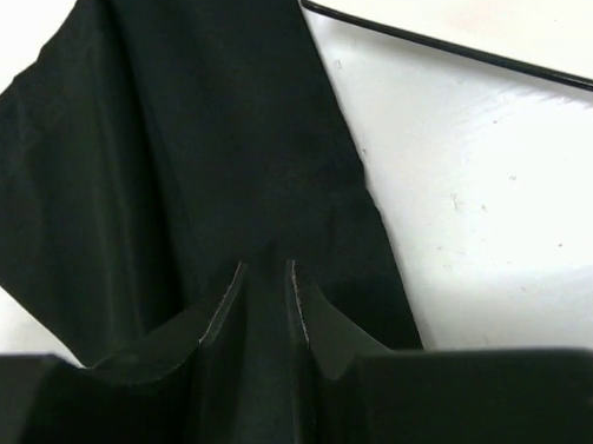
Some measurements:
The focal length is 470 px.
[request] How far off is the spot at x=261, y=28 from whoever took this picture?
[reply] About 23.5 cm.
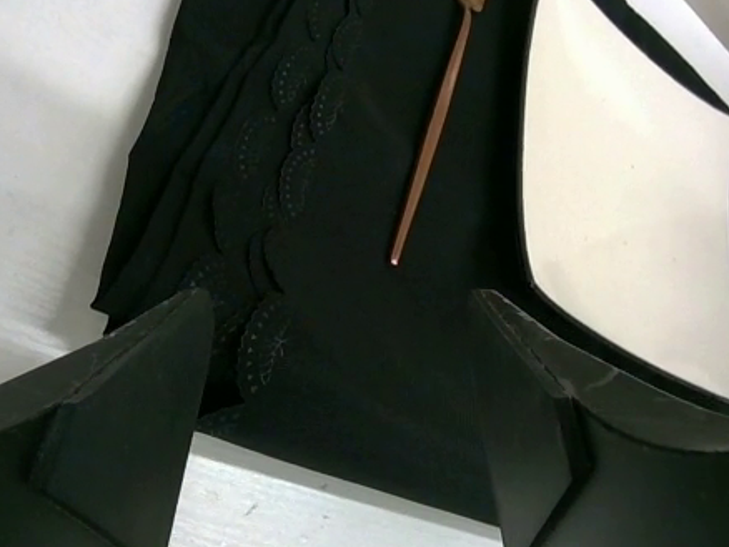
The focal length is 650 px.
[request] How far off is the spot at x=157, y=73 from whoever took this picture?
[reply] About 22.6 cm.
